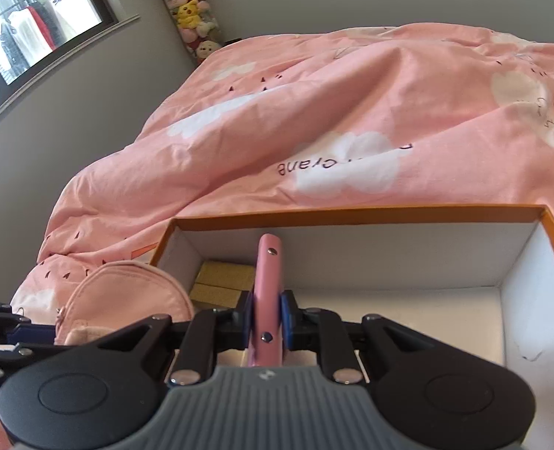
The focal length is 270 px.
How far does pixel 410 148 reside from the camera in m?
0.257

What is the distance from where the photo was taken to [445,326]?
0.202m

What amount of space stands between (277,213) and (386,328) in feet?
0.405

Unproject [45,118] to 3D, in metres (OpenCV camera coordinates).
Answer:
(-1.060, -0.504, 0.866)

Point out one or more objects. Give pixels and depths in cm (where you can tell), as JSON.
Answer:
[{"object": "flat pink case", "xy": [268, 278], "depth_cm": 13.7}, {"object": "window", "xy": [20, 38]}, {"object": "pouch", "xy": [131, 297], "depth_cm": 14.0}, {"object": "box", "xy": [364, 212], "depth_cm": 17.3}]

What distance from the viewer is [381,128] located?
29.5 centimetres

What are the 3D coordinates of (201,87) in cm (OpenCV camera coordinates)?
(-19.6, -36.3, 64.4)

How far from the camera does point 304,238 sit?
0.675 ft

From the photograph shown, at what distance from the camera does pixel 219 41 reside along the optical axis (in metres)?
1.611

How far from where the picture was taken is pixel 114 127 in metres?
1.238

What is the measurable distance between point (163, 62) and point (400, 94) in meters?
1.714

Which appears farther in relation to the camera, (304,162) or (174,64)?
(174,64)

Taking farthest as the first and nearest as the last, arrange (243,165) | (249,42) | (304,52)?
(249,42) > (304,52) > (243,165)

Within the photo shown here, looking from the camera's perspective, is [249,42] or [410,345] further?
[249,42]

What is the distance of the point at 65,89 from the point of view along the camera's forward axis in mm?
928

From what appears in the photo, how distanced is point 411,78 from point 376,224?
0.230 metres

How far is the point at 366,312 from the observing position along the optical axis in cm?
23.8

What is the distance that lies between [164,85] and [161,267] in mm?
1723
